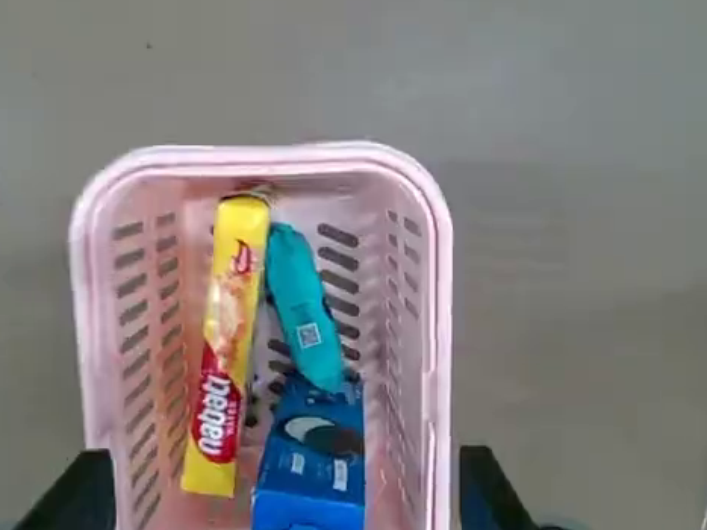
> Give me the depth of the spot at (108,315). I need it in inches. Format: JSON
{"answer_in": 12.6}
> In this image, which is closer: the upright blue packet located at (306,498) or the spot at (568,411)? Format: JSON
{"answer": "upright blue packet located at (306,498)"}
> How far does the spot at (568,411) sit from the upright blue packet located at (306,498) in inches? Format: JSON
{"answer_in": 10.7}
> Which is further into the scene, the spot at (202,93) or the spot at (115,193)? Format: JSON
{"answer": "spot at (202,93)"}
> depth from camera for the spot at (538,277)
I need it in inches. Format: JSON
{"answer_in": 18.4}
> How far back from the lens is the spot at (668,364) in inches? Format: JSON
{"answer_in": 19.0}
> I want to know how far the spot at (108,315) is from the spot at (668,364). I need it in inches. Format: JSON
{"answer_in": 16.7}
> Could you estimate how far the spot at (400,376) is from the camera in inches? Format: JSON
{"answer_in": 15.7}
